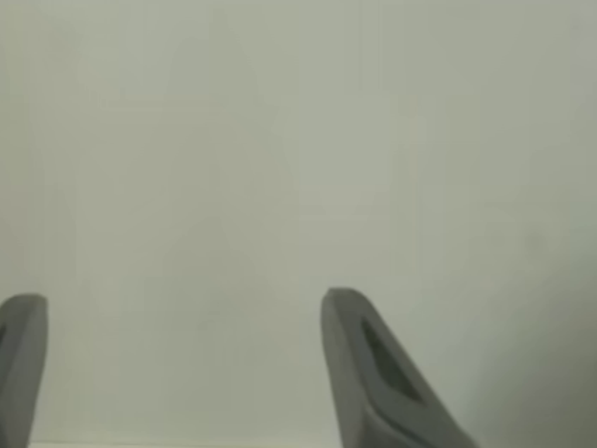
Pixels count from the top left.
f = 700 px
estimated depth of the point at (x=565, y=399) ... 0.488 m
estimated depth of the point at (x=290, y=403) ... 0.498 m
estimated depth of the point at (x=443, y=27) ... 0.376 m
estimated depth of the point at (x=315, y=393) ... 0.493 m
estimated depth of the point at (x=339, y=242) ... 0.435 m
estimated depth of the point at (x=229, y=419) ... 0.507 m
